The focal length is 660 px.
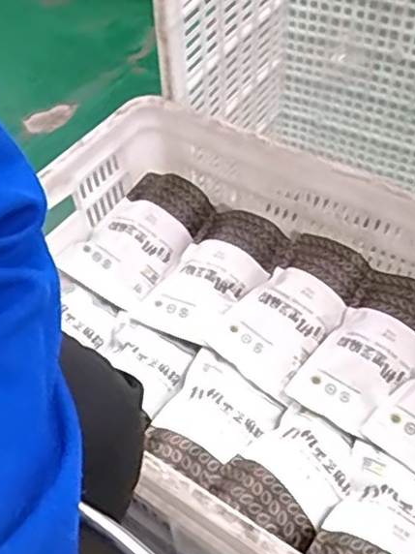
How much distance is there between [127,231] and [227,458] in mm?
342

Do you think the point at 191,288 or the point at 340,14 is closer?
the point at 191,288

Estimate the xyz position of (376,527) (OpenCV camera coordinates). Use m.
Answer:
(0.155, 0.229, 0.600)

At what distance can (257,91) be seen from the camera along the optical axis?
3.801ft

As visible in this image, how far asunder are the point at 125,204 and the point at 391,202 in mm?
353

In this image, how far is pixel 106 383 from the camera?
1.367ft

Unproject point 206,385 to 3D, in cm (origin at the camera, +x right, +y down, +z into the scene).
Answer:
(-0.1, 12.0, 72.2)

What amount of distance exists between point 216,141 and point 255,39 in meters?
0.275

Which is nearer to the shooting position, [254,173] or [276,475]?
[276,475]

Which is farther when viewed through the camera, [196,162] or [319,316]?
[196,162]

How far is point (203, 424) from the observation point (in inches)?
27.51

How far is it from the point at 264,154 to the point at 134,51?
41.52 inches

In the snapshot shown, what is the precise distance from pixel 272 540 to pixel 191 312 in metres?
0.360

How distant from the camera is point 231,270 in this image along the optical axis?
0.836 m

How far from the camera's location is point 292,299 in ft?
2.595

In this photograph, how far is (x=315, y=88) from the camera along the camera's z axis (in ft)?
3.906

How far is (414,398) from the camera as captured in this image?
715 mm

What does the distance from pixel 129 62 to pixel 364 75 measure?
817mm

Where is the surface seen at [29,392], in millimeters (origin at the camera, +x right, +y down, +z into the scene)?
(-84, 55, 311)

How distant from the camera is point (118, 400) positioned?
42.1cm

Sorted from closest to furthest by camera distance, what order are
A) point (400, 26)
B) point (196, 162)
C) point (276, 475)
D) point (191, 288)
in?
point (276, 475)
point (191, 288)
point (196, 162)
point (400, 26)

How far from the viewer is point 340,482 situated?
2.165 feet

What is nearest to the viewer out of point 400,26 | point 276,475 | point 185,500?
point 185,500
